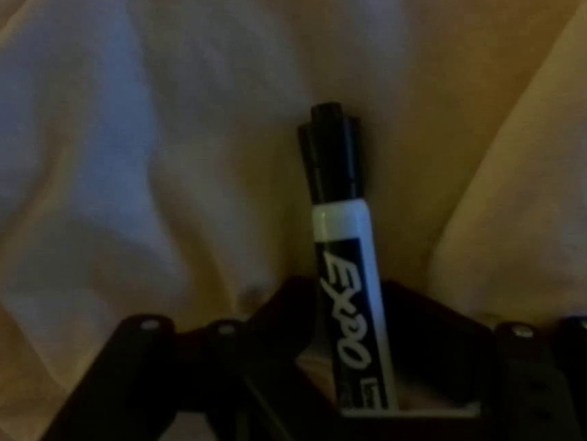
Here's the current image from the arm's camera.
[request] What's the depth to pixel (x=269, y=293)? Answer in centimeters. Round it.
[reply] Around 15 centimeters.
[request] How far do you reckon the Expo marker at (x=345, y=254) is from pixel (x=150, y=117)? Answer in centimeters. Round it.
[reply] Approximately 7 centimeters.
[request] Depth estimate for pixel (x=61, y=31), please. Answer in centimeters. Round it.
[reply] 13 centimeters, roughly.
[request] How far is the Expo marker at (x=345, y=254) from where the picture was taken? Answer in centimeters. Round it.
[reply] The depth is 13 centimeters.
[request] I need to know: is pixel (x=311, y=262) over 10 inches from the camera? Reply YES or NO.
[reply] NO
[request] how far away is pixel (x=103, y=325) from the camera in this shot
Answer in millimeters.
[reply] I'd say 148 millimeters.
